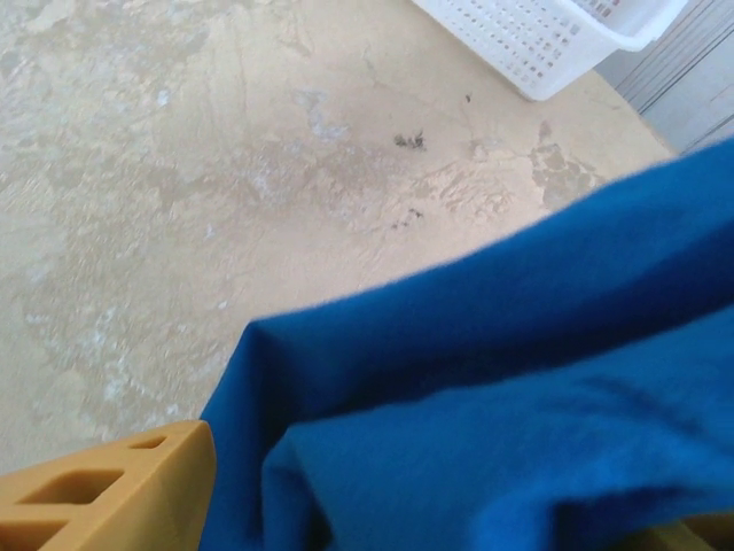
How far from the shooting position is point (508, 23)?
1.354ft

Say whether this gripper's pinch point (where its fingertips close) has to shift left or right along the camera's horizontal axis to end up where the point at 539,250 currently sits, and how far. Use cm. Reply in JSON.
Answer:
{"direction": "right", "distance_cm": 3.0}

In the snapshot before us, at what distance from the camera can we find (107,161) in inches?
11.46

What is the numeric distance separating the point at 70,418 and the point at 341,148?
25.5cm

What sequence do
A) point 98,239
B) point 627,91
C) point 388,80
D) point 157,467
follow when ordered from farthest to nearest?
1. point 627,91
2. point 388,80
3. point 98,239
4. point 157,467

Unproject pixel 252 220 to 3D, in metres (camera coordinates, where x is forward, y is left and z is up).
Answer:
(0.305, 0.075, 0.035)

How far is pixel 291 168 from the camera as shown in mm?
334

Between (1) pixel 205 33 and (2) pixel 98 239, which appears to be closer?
(2) pixel 98 239

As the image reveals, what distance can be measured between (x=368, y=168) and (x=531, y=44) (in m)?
0.207

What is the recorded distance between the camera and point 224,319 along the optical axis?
0.268m

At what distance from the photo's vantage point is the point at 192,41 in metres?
0.361

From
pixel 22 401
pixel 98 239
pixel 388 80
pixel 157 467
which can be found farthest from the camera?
pixel 388 80

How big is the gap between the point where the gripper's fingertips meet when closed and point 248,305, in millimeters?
197

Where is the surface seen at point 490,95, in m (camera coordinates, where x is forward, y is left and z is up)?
(0.450, -0.129, 0.179)

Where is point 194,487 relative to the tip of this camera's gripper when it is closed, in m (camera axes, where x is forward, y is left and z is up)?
(-0.011, 0.032, -0.006)

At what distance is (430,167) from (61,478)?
349mm

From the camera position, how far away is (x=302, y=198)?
325 millimetres

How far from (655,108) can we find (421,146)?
15.29 inches

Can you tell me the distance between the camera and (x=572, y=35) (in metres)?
0.377

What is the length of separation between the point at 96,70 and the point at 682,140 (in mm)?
650

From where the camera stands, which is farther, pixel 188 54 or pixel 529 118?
pixel 529 118

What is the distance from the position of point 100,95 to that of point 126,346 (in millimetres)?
186

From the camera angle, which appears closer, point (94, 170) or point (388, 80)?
point (94, 170)

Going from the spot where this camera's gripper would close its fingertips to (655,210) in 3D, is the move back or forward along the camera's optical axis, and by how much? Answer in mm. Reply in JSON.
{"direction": "back", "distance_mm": 24}

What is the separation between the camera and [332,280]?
0.303 meters

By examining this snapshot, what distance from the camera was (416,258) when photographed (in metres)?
0.332

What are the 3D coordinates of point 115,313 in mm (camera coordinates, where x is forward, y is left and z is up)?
(251, 140, -23)
